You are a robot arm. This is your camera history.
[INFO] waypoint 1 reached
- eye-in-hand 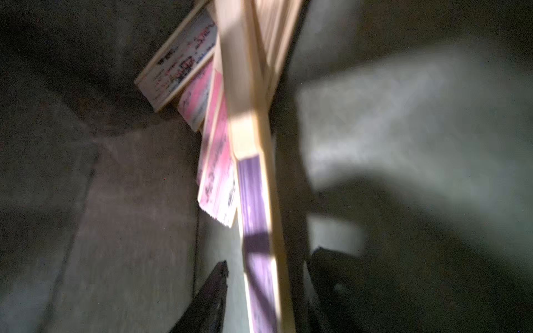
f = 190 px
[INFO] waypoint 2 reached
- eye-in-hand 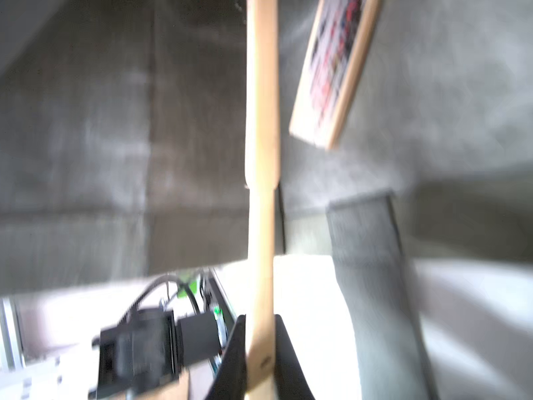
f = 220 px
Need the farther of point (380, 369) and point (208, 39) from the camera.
Point (208, 39).
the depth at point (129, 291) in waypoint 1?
Around 11.9 cm.
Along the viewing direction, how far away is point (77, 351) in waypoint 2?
Around 25.0 cm.
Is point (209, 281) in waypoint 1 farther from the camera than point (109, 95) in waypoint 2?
No.
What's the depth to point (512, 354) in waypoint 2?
Around 7.8 cm.
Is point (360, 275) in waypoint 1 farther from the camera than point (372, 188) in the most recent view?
No.
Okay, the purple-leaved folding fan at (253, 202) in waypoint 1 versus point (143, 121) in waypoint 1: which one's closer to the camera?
The purple-leaved folding fan at (253, 202) in waypoint 1.
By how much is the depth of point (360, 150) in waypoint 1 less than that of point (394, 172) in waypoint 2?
2.7 cm.
